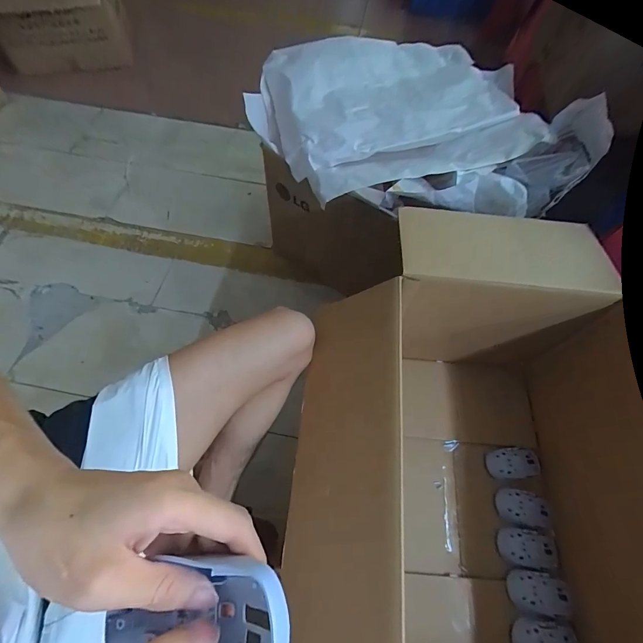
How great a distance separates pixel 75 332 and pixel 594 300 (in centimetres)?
125.7

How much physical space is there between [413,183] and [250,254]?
63.9cm

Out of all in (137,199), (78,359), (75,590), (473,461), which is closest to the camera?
(75,590)

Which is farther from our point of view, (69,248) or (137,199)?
(137,199)

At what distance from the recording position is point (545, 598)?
58.4 cm

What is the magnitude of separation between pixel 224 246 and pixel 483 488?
1.020 metres

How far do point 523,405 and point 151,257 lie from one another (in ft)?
3.786

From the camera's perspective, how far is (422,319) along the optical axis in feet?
2.085

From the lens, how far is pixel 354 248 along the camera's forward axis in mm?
963

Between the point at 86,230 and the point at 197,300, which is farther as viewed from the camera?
the point at 86,230

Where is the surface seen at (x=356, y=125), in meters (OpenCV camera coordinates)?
(0.079, -0.443, 0.811)

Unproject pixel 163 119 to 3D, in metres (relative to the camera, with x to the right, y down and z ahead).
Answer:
(-0.671, -0.855, 1.521)

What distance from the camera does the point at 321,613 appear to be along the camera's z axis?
40.1 cm

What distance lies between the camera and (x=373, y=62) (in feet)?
2.755

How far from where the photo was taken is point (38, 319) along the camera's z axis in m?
1.074

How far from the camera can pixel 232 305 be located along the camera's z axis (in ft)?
3.602

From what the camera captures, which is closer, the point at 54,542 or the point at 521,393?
the point at 54,542

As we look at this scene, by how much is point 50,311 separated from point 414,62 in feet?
4.053

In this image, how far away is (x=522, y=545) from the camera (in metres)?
0.632

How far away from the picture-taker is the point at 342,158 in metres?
0.788

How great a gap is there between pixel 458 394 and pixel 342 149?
1.931 ft

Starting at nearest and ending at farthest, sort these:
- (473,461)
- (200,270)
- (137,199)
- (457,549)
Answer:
(457,549), (473,461), (200,270), (137,199)

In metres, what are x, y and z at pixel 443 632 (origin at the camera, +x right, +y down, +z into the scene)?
(0.196, 0.502, 0.578)
